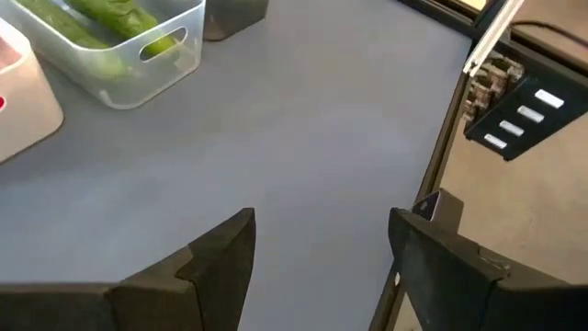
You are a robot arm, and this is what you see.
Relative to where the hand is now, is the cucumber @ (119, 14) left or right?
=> Left.
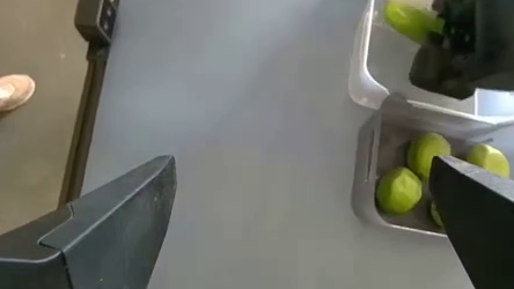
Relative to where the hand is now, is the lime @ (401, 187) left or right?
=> Right.
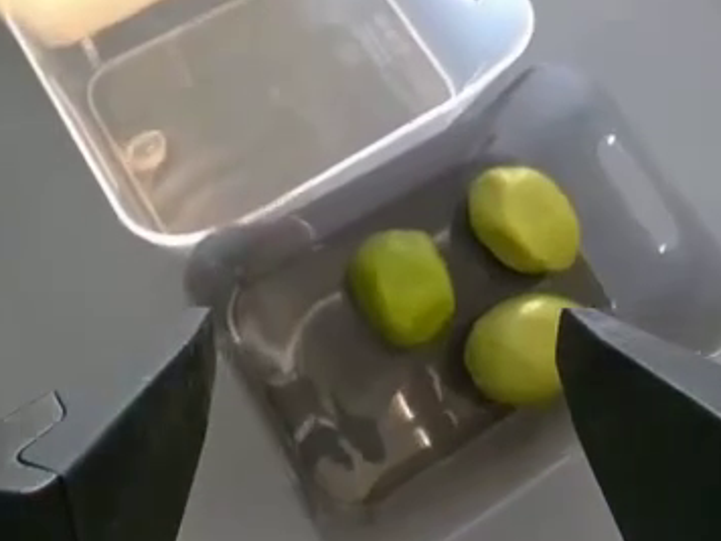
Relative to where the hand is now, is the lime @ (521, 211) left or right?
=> Right.
